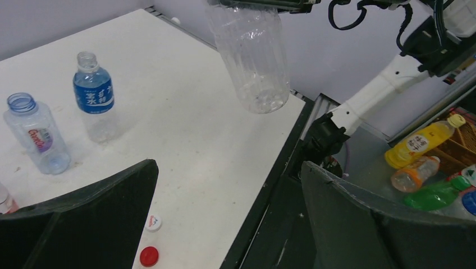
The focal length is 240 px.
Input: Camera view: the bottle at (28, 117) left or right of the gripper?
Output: left
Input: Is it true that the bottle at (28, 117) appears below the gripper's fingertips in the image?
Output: no
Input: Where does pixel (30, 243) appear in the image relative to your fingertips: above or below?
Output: below
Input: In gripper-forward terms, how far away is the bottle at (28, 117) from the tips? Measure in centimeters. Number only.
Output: 16.0
